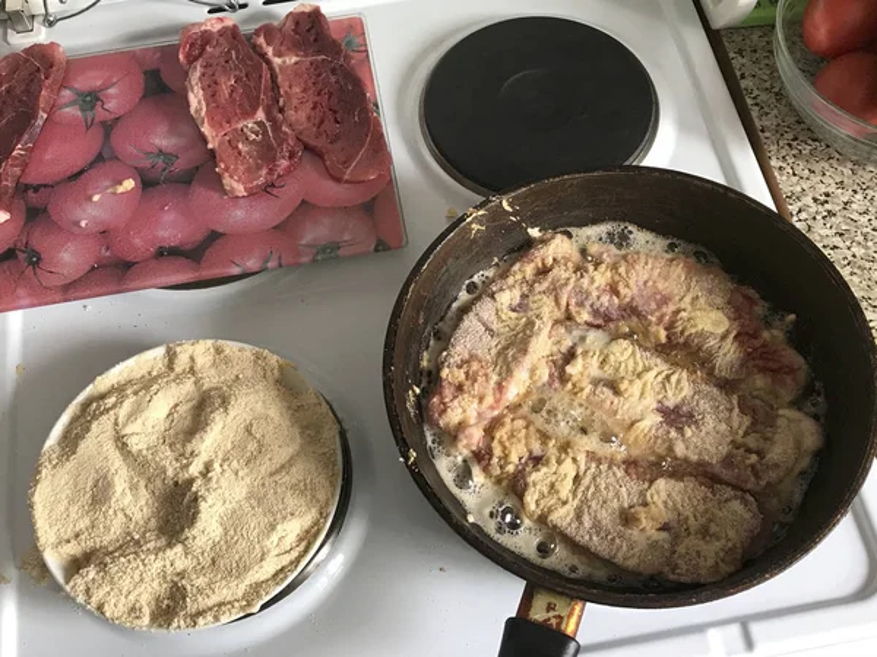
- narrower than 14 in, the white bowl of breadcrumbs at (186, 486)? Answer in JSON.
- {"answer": true}
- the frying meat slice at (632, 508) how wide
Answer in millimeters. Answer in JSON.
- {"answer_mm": 59}
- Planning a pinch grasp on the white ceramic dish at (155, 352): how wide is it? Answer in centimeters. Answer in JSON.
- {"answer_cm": 18.2}
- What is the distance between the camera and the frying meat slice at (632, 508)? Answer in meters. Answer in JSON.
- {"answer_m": 0.712}
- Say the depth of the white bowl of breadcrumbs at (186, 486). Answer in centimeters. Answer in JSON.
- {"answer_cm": 70.8}
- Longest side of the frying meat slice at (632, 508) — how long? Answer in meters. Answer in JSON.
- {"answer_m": 0.166}
